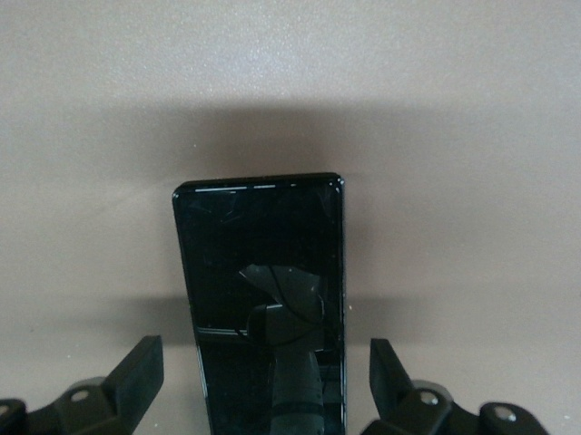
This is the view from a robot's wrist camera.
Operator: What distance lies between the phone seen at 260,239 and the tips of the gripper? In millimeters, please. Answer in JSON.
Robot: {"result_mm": 54}
